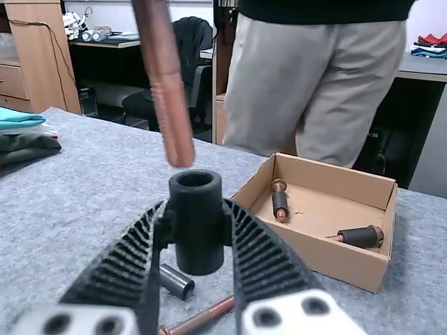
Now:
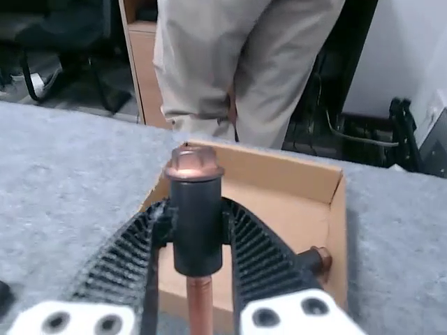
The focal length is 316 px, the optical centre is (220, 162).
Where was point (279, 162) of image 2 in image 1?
[344, 171]
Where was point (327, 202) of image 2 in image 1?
[382, 209]
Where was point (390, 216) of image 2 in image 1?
[437, 225]
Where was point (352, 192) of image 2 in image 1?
[404, 207]
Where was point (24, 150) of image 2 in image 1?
[152, 155]
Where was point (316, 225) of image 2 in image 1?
[373, 221]
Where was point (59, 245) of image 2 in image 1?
hidden
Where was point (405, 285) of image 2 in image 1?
[445, 265]
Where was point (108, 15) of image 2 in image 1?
[197, 90]
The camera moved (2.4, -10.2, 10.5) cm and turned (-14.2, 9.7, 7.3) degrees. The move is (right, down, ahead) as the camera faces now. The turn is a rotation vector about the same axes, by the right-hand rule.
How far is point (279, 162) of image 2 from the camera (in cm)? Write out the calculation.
Match in image 1: (344, 171)
Lens distortion: small
Without the rotation = (344, 171) rotated by (14.2, -9.7, -7.3) degrees = (283, 81)
Disparity in y = 81 - 162 = -81 px
Pixels from centre = 81 - 162 = -81 px
Depth = (focal length × move down - pixels from centre × move ahead) / disparity = (316 × (-10.2) - (-81) × 10.5) / (-81) = (-3223.2 - (-850.5)) / (-81) = -2372.7 / (-81) = 29.3 cm
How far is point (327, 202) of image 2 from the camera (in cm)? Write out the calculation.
Match in image 1: (382, 209)
Lens distortion: small
Without the rotation = (382, 209) rotated by (14.2, -9.7, -7.3) degrees = (319, 113)
Disparity in y = 113 - 202 = -89 px
Pixels from centre = 113 - 162 = -49 px
Depth = (focal length × move down - pixels from centre × move ahead) / disparity = (316 × (-10.2) - (-49) × 10.5) / (-89) = (-3223.2 - (-514.5)) / (-89) = -2708.7 / (-89) = 30.4 cm
